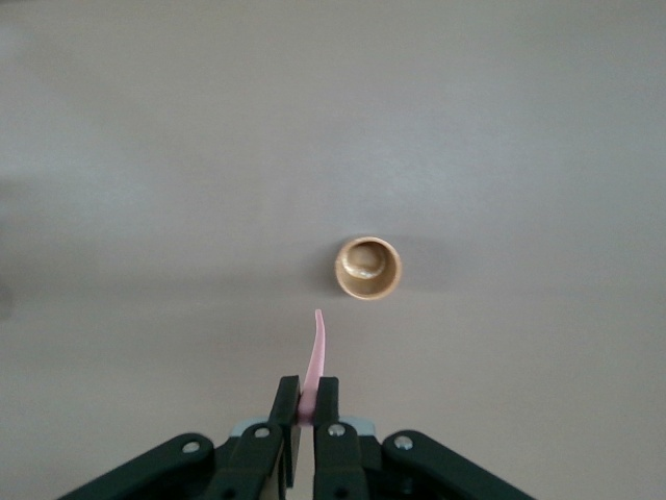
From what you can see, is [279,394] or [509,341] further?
[509,341]

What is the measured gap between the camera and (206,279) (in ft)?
2.09

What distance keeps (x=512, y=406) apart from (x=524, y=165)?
37.8cm

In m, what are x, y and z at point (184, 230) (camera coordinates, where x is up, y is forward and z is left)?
(0.033, 0.632, 0.237)

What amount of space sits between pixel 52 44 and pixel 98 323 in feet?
1.44

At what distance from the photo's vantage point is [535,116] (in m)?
0.59

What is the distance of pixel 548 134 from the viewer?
0.59 m

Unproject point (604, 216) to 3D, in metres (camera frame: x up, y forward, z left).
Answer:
(0.053, 0.601, -0.404)

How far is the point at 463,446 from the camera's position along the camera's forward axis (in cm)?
64.7

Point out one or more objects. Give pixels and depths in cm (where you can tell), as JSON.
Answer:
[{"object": "orange-brown cup", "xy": [369, 268], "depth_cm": 60.5}, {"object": "chopstick", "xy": [315, 349]}]

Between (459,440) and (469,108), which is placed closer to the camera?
(469,108)

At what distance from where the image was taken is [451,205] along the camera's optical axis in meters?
0.61

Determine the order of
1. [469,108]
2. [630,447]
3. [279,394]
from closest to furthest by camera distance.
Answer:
1. [279,394]
2. [469,108]
3. [630,447]

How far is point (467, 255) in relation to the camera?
2.020 ft

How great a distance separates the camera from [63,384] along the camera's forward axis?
66.7 centimetres

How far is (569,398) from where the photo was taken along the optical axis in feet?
2.07

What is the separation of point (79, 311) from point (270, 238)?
0.34 meters

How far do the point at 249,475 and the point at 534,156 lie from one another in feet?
2.06
